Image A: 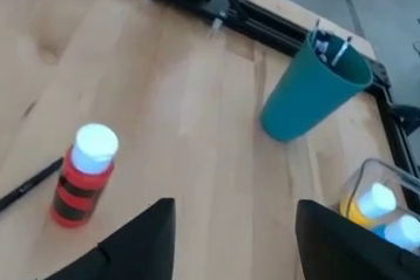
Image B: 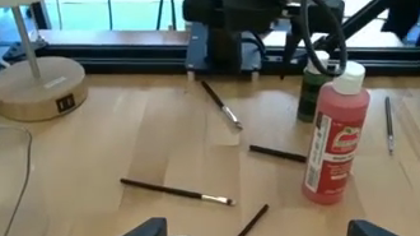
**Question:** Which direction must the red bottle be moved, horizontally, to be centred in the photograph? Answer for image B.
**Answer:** left

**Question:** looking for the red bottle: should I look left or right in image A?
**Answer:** left

